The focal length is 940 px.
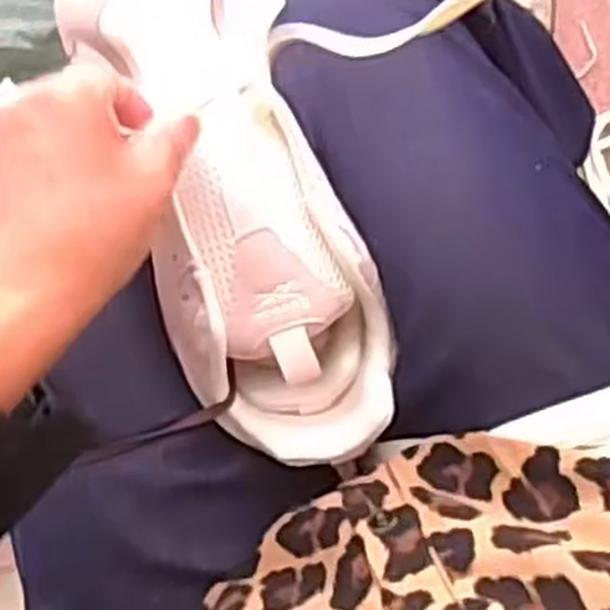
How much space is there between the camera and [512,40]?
1.536ft

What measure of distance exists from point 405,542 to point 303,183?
0.148 metres

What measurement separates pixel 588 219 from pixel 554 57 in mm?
136

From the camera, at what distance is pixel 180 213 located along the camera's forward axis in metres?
0.390

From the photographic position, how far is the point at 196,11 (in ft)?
1.326

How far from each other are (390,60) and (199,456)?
0.193m

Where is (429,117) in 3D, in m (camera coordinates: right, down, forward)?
(0.053, -0.081, 0.404)

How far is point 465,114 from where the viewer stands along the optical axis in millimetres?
409

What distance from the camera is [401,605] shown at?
347 millimetres

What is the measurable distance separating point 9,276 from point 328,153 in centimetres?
17.2

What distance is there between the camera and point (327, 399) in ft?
1.467

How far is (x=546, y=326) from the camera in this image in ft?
1.312

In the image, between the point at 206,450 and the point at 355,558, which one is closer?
the point at 355,558

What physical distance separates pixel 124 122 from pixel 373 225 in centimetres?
11.6

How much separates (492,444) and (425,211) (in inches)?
3.86

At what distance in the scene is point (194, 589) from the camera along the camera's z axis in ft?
1.350

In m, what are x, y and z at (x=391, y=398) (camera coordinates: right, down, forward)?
(0.038, 0.040, 0.427)

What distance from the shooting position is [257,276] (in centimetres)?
39.6

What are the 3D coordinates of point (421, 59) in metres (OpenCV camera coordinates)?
(0.051, -0.108, 0.408)
